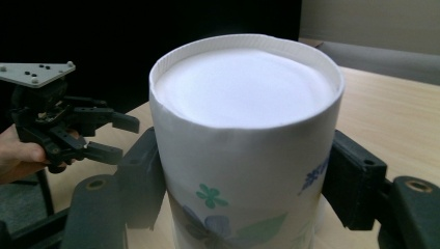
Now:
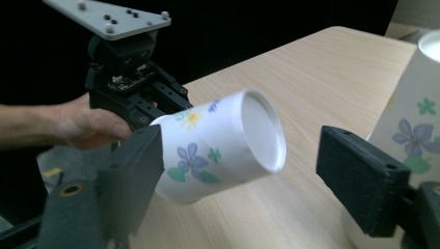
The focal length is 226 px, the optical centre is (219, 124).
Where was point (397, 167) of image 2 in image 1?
on the gripper
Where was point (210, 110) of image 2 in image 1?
moved
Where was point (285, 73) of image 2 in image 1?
hidden
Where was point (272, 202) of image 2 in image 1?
hidden
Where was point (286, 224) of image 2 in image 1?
hidden
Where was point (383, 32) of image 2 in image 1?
hidden
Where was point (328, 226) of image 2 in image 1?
hidden
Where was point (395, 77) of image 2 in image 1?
hidden
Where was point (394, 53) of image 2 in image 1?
hidden
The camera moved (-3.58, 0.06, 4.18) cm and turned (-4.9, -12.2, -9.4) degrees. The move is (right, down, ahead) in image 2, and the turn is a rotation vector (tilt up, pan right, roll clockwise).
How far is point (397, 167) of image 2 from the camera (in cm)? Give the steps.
Same point in image 1: it moves with the camera, so can't triangulate
Estimated depth ≈ 6.3 cm
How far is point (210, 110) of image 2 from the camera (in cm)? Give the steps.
Same point in image 1: it moved, so can't triangulate
Estimated depth ≈ 14.3 cm
